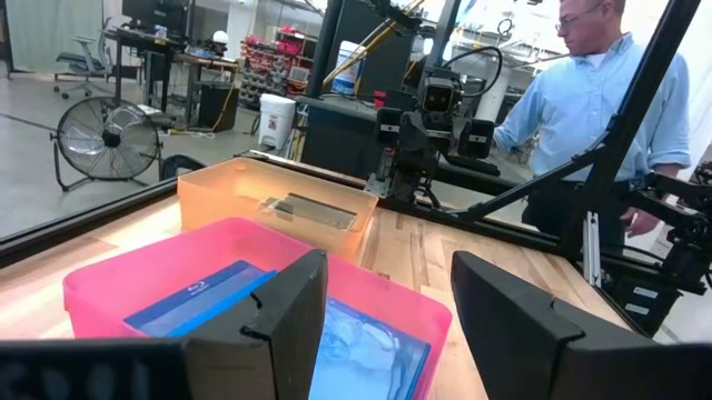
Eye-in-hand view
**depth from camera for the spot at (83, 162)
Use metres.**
2.30

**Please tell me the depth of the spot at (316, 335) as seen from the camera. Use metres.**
0.09

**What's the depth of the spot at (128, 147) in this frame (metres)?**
2.43

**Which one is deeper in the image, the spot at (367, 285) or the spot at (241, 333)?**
spot at (367, 285)

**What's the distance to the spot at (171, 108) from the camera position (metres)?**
3.72

